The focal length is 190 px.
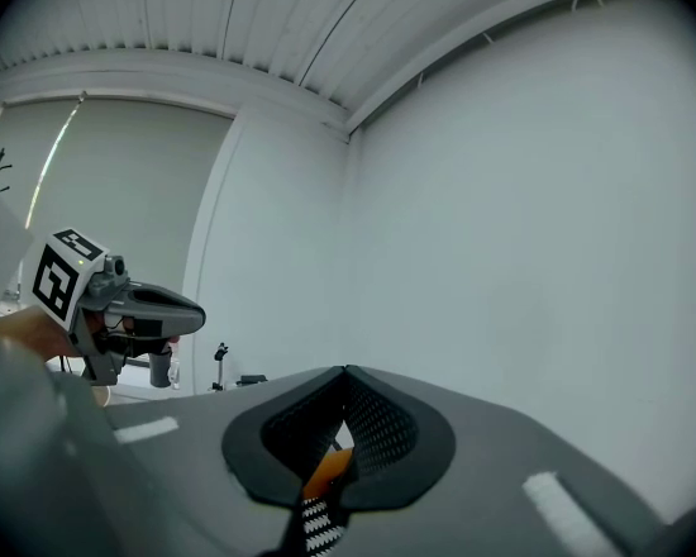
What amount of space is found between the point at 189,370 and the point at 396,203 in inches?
68.58

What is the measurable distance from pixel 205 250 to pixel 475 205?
1.529 meters

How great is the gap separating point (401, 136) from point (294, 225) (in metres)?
1.007

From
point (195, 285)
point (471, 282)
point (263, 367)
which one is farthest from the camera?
point (263, 367)

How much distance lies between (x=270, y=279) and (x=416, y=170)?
1.179 metres

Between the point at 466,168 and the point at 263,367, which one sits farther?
the point at 263,367

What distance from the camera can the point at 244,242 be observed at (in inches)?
47.94

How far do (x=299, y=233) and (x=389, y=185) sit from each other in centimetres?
73.1

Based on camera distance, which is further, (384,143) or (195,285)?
(384,143)

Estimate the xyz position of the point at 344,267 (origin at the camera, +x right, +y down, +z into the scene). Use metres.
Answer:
(-0.024, -0.080, 1.403)

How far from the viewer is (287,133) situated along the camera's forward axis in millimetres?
1337

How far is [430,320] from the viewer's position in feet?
2.599

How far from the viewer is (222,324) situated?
1.140 m

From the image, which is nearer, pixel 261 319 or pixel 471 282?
pixel 471 282

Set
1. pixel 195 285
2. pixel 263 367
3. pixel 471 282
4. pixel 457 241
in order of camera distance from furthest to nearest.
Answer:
pixel 263 367 → pixel 195 285 → pixel 457 241 → pixel 471 282

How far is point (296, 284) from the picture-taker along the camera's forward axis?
139.5cm

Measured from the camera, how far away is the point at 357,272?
4.258 feet

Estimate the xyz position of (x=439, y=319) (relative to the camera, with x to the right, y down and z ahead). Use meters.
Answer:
(0.391, 0.175, 0.759)

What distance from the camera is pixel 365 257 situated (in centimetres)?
125.8

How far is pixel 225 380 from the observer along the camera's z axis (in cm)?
112.1

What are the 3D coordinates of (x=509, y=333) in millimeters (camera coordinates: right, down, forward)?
(544, 185, 517)

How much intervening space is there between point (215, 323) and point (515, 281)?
5.253 feet

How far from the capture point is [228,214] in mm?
1159
